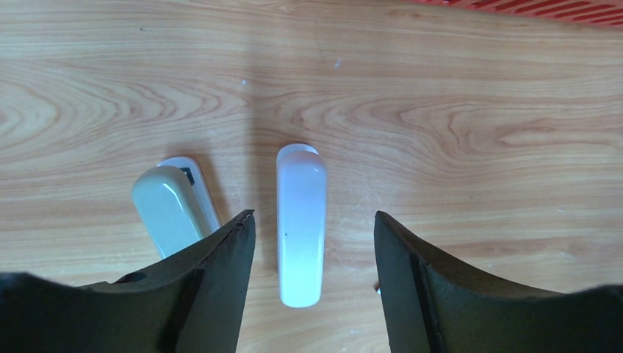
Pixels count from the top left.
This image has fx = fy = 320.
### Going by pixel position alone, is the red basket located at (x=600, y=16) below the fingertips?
no

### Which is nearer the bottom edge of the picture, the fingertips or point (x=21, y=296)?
point (x=21, y=296)

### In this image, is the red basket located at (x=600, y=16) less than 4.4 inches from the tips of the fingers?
no

